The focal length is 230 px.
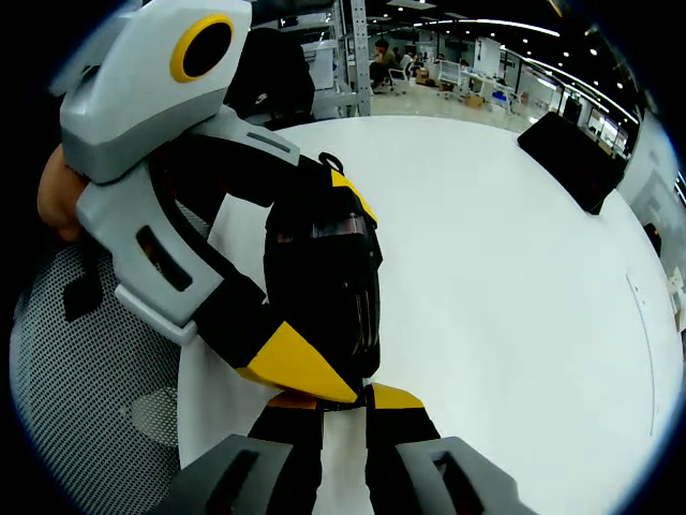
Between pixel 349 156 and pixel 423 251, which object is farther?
pixel 349 156

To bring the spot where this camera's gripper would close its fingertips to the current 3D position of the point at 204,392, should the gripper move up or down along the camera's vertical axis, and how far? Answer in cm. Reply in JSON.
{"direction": "down", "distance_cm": 2.8}

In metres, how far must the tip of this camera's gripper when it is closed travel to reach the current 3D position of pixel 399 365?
0.03

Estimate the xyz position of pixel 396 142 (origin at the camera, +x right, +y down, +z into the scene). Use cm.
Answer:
(7.7, -19.8, 30.0)

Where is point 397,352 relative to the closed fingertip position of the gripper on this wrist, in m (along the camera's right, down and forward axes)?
(0.029, -0.009, 0.013)

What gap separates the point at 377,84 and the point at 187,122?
3.78 m

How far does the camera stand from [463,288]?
0.16 meters

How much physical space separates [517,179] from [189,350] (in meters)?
0.44

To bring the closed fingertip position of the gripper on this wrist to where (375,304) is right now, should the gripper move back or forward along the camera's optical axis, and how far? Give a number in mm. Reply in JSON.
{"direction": "back", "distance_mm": 39}

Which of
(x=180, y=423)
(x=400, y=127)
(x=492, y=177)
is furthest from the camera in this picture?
(x=400, y=127)

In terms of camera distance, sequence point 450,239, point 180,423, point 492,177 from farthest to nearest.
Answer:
point 492,177 > point 450,239 > point 180,423

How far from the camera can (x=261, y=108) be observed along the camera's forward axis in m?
0.68

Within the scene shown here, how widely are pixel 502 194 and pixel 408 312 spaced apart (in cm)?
20.8

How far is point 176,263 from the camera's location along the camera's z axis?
0.06m

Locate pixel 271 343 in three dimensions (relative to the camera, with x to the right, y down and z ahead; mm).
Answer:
(-24, 24, 69)

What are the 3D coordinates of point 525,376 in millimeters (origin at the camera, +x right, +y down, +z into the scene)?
(132, 76, 114)

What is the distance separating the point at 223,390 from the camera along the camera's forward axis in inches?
5.11

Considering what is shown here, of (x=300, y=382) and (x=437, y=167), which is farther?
(x=437, y=167)

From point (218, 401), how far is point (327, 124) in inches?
17.79

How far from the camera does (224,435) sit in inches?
4.35

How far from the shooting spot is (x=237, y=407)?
12.3 centimetres

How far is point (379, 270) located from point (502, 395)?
0.437 ft

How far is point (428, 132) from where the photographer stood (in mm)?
327

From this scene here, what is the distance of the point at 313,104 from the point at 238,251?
0.82 meters

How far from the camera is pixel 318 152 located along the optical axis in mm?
297

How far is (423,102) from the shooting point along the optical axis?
7.786ft

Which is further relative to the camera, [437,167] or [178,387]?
[437,167]
